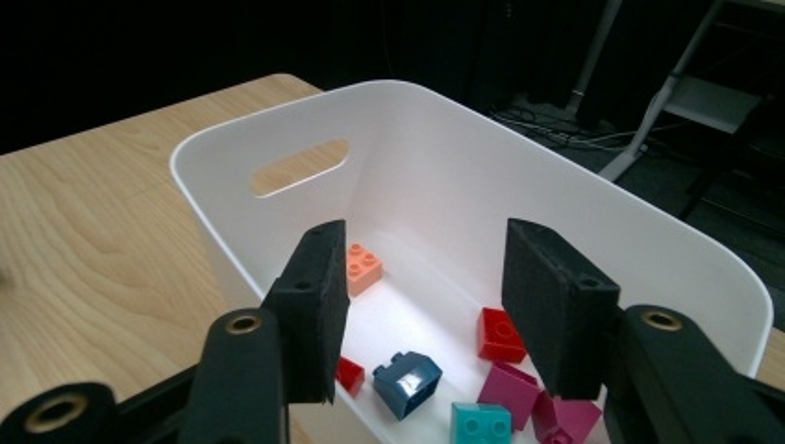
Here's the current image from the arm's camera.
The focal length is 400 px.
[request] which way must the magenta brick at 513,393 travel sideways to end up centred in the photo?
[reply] left
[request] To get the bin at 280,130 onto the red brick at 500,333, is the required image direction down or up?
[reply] down
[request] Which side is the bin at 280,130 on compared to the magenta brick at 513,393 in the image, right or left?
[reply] left
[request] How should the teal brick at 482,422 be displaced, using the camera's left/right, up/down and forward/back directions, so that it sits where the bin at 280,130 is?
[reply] left 123 millimetres / up 173 millimetres / forward 28 millimetres
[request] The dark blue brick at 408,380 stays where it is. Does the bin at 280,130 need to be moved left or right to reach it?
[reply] right
